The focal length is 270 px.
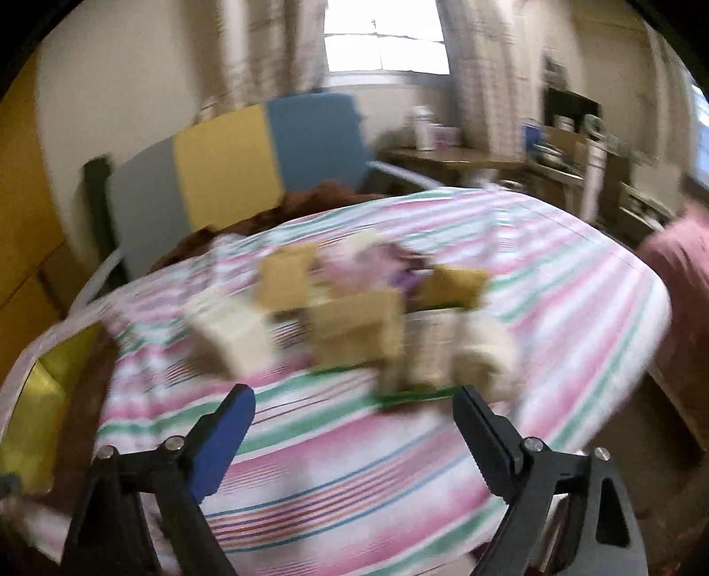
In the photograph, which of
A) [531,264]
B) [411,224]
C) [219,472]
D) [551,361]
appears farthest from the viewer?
[411,224]

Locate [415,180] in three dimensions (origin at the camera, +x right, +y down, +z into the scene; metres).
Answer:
(0.197, -0.407, 0.767)

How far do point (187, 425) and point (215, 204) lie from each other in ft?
3.035

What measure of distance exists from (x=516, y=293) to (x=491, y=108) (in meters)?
1.381

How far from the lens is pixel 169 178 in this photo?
0.782 meters

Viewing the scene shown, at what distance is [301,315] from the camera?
30.2 cm

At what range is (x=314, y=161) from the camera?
92.3 cm

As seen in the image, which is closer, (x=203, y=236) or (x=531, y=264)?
(x=531, y=264)

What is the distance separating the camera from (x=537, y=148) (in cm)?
122.5

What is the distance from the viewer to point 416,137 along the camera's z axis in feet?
3.541

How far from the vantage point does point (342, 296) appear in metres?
0.296

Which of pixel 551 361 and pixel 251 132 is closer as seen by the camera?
pixel 551 361

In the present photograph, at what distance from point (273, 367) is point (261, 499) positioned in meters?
0.125

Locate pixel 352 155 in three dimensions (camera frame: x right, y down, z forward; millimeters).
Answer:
(2, -613, 958)

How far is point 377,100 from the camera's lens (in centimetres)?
110.3

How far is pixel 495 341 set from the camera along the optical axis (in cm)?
18.8

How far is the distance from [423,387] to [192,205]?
103.7cm

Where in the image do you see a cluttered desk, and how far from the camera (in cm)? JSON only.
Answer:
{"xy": [465, 155], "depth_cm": 99.2}

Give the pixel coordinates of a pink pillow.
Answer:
(683, 266)

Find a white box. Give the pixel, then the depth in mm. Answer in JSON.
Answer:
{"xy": [235, 337], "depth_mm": 211}
